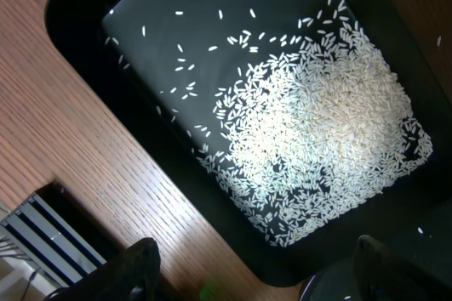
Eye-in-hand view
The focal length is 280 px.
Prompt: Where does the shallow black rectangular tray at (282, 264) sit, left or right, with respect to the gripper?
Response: Right

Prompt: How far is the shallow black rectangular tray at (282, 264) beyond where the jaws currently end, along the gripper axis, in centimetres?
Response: 10.8 centimetres

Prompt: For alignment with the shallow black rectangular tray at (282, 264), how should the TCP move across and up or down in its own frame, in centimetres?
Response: Right: 2.4 centimetres, then down: 12.6 centimetres

